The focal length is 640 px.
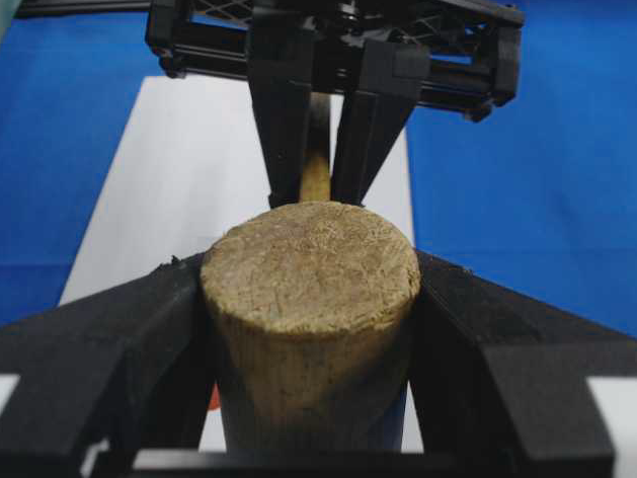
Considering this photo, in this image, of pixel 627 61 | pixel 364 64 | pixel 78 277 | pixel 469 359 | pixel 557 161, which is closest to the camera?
pixel 469 359

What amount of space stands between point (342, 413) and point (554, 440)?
0.049m

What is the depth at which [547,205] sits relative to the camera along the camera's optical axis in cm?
43.5

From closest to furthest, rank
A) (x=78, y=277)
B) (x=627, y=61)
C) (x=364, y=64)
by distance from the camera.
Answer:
(x=364, y=64), (x=78, y=277), (x=627, y=61)

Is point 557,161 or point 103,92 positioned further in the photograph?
point 103,92

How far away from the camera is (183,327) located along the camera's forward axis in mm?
117

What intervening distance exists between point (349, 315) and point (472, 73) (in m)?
0.140

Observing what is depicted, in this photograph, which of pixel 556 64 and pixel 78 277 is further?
pixel 556 64

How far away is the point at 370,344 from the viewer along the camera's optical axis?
0.113m

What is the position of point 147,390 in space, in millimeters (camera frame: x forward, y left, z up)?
(100, 27, -24)

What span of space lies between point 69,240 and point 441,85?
299 millimetres

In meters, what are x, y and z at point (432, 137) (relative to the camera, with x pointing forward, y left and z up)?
(0.487, -0.086, 0.077)

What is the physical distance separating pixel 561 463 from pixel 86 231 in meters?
0.406

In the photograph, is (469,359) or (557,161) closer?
(469,359)

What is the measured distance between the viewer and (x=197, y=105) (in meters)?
0.523

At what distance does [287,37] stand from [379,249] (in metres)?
0.087

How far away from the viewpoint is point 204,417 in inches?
5.31

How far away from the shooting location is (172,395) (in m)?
0.129

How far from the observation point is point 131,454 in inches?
3.71

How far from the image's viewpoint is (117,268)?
0.409 meters

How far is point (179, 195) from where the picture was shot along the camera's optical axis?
45.3 cm

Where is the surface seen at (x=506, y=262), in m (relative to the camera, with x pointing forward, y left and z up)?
(0.403, -0.117, -0.015)

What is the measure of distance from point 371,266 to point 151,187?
1.192 ft
